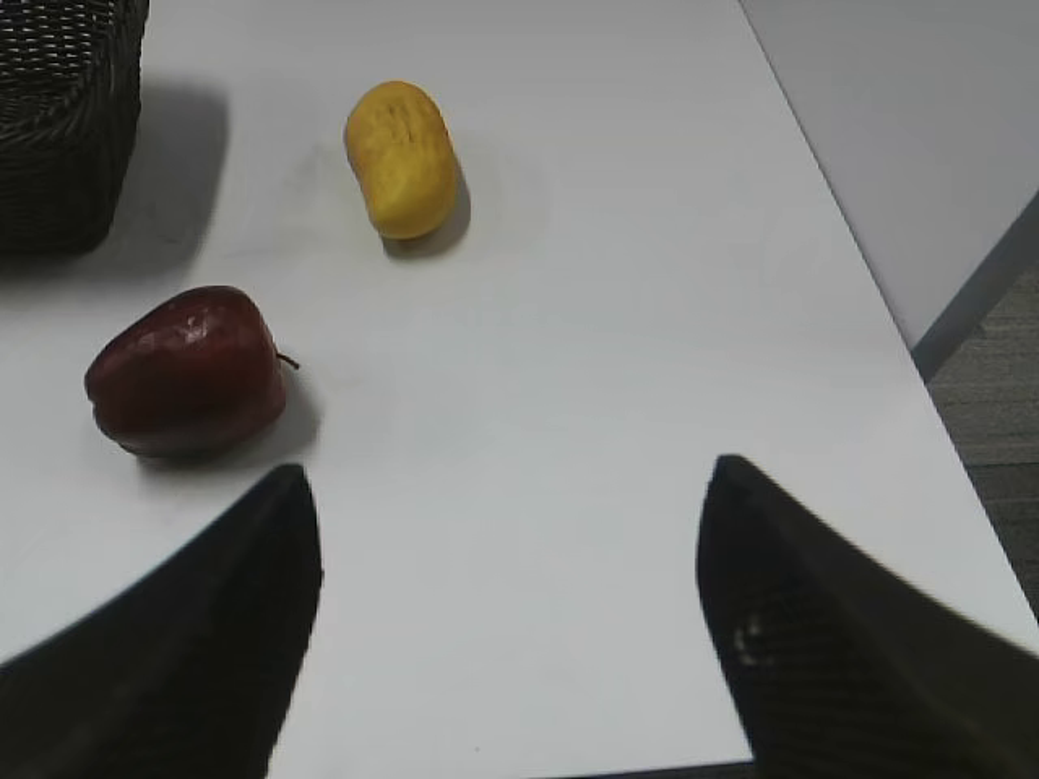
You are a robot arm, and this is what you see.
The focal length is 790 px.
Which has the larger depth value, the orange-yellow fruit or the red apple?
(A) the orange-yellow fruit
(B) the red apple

(A)

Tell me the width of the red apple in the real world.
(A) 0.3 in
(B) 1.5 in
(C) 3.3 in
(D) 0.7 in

(C)

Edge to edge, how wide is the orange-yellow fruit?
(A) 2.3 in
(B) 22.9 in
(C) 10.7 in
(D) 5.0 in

(A)

